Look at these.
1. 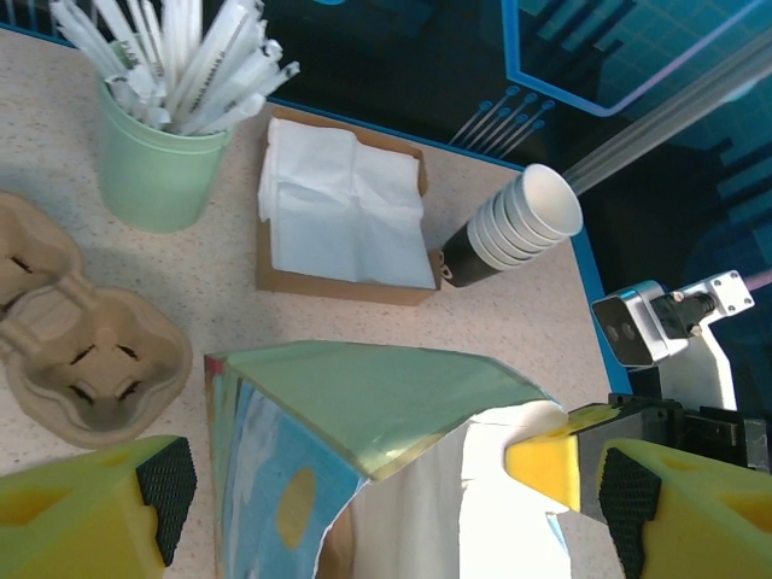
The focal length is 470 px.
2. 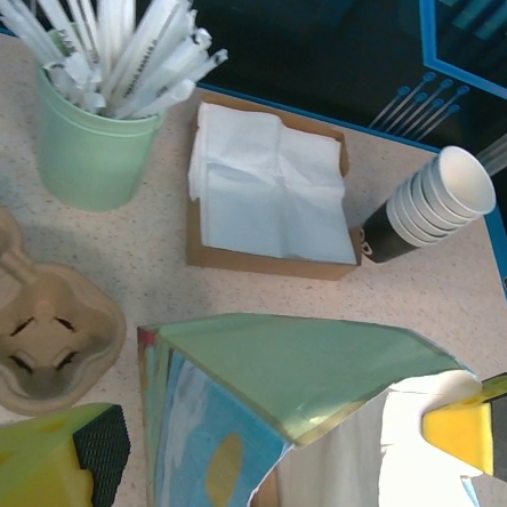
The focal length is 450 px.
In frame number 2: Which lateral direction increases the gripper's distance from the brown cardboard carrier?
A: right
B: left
A
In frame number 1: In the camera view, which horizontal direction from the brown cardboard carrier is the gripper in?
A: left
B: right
B
